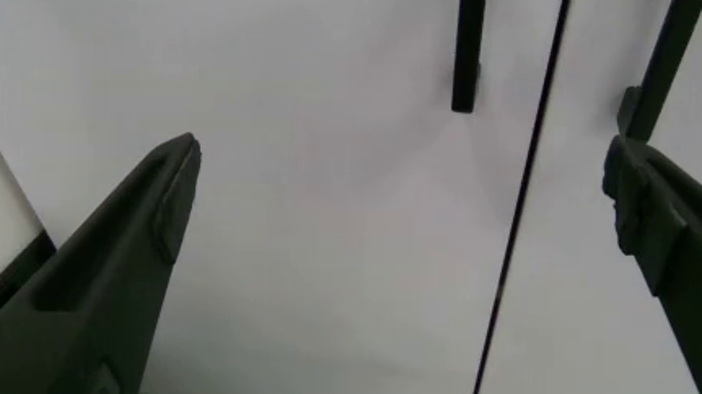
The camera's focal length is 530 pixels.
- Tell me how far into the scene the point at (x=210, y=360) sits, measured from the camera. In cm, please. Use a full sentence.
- In camera coordinates, the point at (x=210, y=360) has a depth of 56.2 centimeters.
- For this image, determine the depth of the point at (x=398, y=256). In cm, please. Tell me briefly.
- The depth at the point at (x=398, y=256) is 37.1 centimeters.
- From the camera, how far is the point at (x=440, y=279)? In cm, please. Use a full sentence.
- The range from the camera to the point at (x=440, y=279) is 37.8 centimeters.
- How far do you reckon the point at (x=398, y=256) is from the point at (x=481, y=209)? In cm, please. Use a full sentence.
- A string stretched from the point at (x=398, y=256) to the point at (x=481, y=209) would measure 7.5 centimeters.
